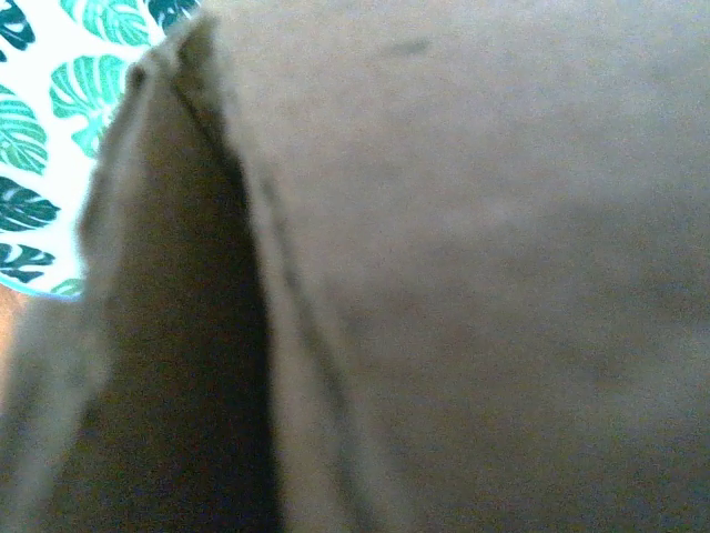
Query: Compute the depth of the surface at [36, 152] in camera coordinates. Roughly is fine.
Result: I'd say 6 inches.
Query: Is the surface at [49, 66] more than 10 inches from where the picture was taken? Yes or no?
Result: no
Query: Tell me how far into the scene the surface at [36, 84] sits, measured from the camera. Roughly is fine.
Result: 6 inches.
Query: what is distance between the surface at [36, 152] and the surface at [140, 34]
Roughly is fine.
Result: 2 inches or so.
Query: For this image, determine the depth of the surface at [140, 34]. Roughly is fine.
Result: 6 inches or so.
